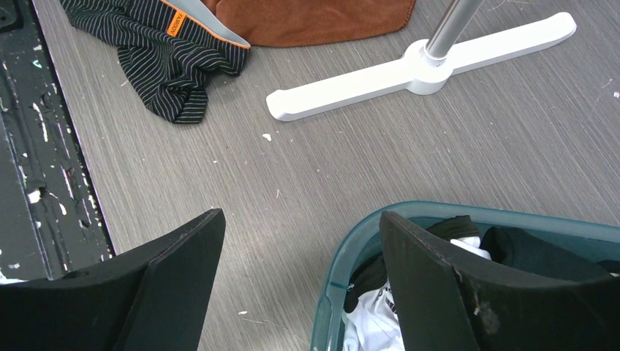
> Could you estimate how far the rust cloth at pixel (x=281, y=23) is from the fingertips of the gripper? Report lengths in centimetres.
roughly 28.1 cm
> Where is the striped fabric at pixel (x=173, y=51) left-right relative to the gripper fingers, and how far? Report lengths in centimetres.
left by 12.9 cm
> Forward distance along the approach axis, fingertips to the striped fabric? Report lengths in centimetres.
roughly 21.8 cm
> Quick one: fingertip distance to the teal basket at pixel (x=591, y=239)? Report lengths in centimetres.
roughly 26.0 cm
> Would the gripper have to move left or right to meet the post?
right
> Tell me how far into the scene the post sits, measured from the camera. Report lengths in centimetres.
roughly 28.4 cm
